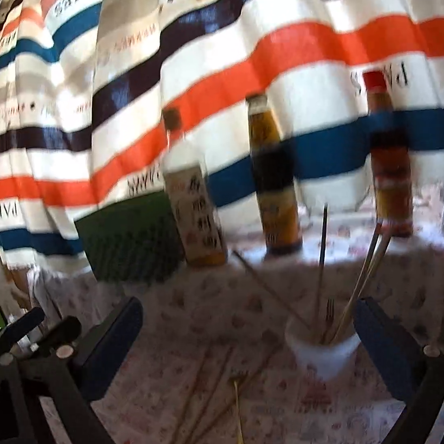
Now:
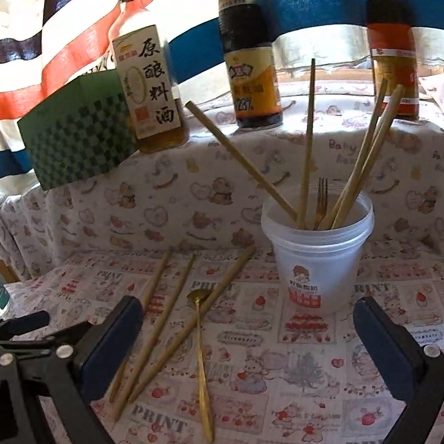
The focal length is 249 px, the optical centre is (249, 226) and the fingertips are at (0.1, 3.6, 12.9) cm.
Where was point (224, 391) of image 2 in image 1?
out of view
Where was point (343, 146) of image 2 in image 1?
[347, 272]
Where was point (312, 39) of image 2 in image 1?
[326, 185]
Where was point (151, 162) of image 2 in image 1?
[198, 278]
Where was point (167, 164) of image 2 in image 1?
[211, 281]
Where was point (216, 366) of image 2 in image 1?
[250, 429]
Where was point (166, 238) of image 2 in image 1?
[208, 333]
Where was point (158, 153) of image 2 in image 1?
[204, 271]
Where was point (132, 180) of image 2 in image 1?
[182, 289]
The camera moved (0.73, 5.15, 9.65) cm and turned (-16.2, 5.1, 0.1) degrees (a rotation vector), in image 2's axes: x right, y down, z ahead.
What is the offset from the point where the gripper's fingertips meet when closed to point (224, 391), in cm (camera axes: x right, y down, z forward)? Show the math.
Match in image 1: out of view, so can't triangulate
Depth by eye ≈ 17.1 cm
Right of the camera ≈ -2.0 cm
Down from the camera ≈ 13.6 cm
Offset = (right, down, depth) − fingertips = (-2.0, 13.6, 17.1) − (0.1, 3.6, 12.9) = (-2.1, 10.0, 4.2) cm
Between the fingers? no
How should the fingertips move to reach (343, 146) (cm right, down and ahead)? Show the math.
Match in image 1: (347, 272)
Lens distortion: too large to triangulate
Depth by eye ≈ 23.8 cm
Right of the camera ≈ 9.9 cm
Down from the camera ≈ -8.3 cm
Offset = (right, down, depth) − fingertips = (9.9, -8.3, 23.8) − (0.1, 3.6, 12.9) = (9.8, -11.9, 10.9) cm
Between the fingers? no
